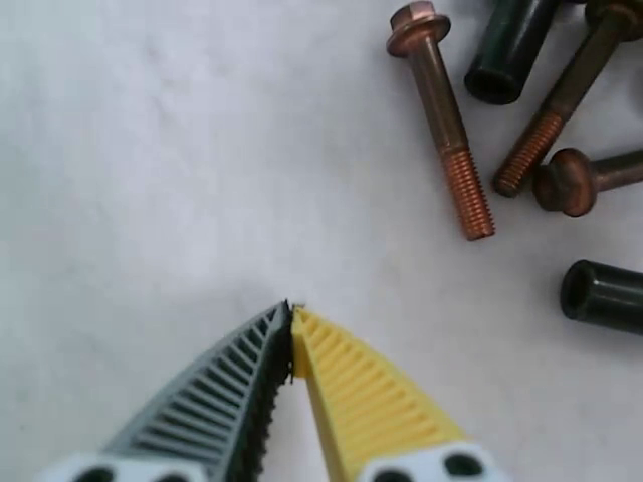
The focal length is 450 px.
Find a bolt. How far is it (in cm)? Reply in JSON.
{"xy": [442, 121], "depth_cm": 14.1}
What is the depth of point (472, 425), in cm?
13.4
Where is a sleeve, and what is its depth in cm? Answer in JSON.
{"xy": [603, 293], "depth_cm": 12.4}
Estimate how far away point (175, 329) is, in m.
0.145
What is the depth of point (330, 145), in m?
0.153
